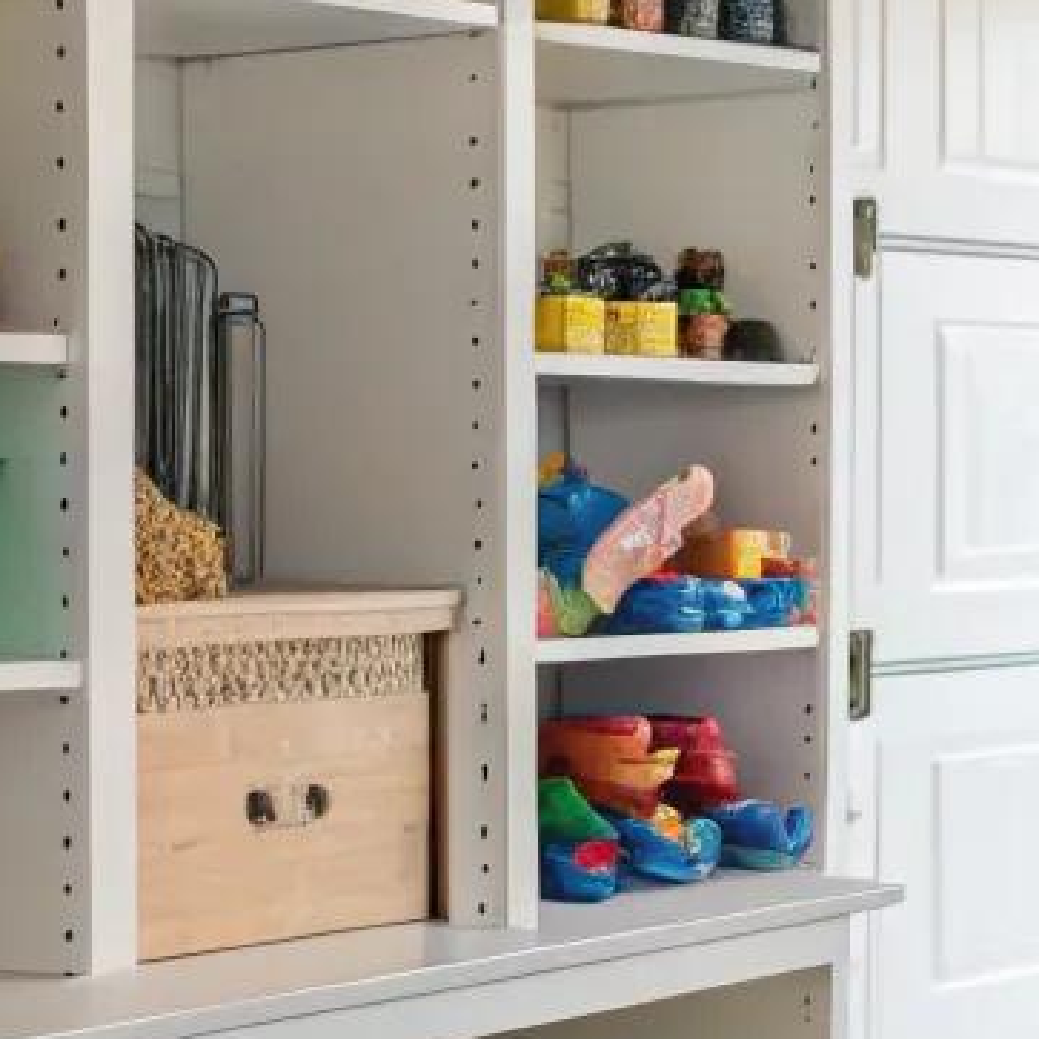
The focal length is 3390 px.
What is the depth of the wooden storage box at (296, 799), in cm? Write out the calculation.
Opposite edges: (294, 593), (294, 943)
Real size: about 30.0 cm
Size in pixels = 943 - 593 = 350 px
Depth = focal length * real size / size in pixels = 3390 * 30.0 / 350 = 290.6 cm
